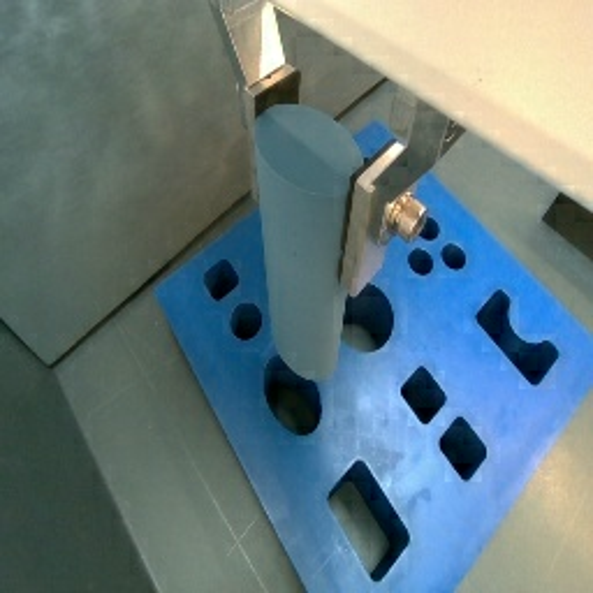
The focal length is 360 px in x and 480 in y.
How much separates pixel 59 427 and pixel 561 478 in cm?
36.3

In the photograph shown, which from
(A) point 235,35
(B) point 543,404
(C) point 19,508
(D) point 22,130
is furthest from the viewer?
(D) point 22,130

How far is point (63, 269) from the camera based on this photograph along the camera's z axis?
0.288 meters

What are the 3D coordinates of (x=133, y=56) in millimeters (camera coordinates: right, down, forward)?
(-128, -149, 294)

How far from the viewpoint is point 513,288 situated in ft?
0.868

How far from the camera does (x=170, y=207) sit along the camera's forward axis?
0.324 m

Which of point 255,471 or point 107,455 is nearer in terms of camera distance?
point 255,471

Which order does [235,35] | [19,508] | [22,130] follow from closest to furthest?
[235,35] < [19,508] < [22,130]

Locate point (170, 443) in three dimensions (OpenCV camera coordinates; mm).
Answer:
(-90, 82, 272)

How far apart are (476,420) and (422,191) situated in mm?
146

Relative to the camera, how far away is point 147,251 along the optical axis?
31.9cm

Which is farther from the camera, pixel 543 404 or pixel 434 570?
pixel 543 404

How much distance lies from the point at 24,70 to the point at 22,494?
8.63 inches

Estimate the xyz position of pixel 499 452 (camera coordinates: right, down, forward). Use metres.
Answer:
(0.128, 0.071, 0.220)

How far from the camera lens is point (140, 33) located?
0.294 m

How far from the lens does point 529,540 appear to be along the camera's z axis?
24.5 centimetres

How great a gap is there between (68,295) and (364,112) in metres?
0.332

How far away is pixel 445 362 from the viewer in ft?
0.797

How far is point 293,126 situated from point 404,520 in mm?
173

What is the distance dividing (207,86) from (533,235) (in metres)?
0.325

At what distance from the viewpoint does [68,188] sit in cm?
28.3

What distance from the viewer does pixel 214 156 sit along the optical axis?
1.110 feet

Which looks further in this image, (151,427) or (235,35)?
(151,427)
